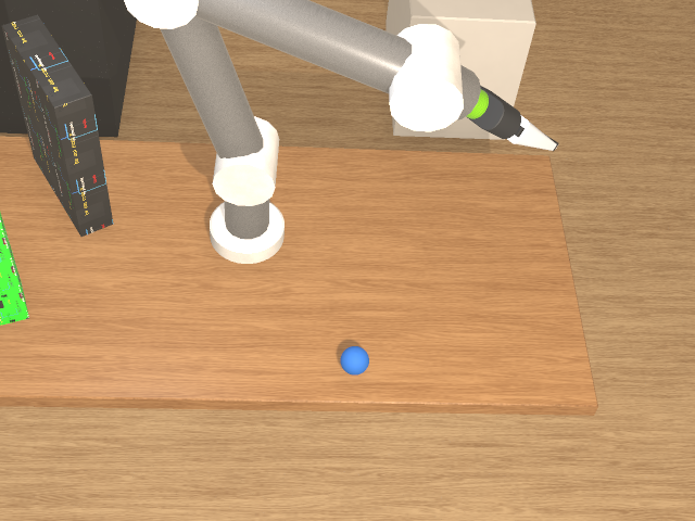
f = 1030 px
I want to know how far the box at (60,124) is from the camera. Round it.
5 ft
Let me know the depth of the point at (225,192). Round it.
5 ft
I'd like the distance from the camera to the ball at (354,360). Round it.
5 ft
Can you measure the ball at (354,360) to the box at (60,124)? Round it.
2 ft
